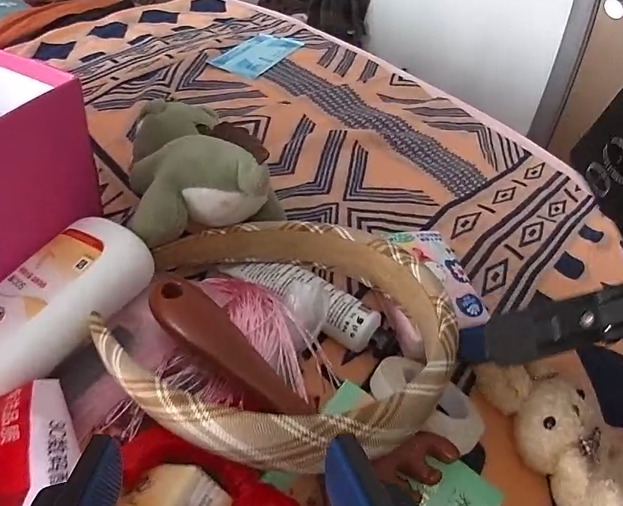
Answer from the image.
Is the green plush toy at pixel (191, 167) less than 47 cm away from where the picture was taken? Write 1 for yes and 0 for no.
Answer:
1
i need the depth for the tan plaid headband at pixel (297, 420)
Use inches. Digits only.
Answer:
5.4
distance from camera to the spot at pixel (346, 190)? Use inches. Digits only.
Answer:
13.2
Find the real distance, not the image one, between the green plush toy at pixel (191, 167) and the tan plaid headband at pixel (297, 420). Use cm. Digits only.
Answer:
14.0
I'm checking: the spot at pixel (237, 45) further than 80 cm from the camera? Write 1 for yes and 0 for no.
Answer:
0
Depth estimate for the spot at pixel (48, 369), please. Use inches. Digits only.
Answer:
6.6
